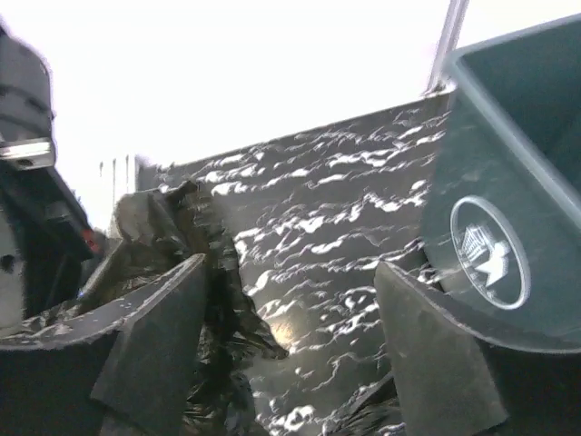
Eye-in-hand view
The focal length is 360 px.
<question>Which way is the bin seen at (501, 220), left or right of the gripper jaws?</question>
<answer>Right.</answer>
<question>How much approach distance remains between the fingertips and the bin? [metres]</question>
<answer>Approximately 0.143 meters.</answer>
